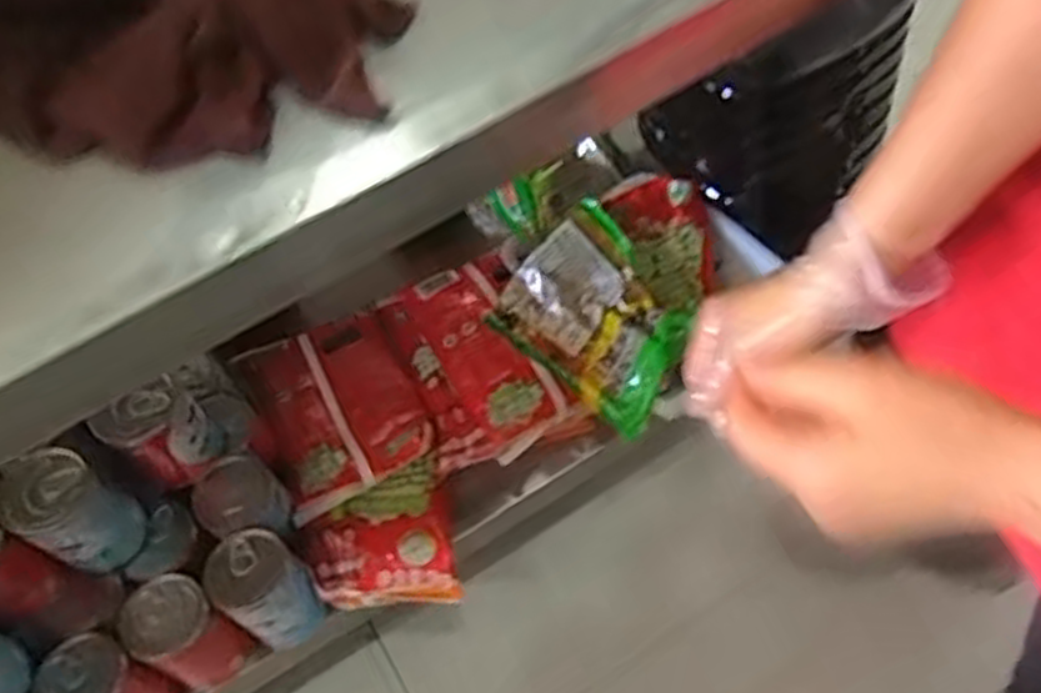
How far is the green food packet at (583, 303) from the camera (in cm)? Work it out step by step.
Edges: (523, 256), (663, 396)
Actual span ≈ 19.2 cm
Apparent span = sqrt((663 - 523)^2 + (396 - 256)^2) = 198 px
Focal length ≈ 950 px
Depth = focal length * actual span / apparent span = 950 * 19.2 / 198 = 92.1 cm
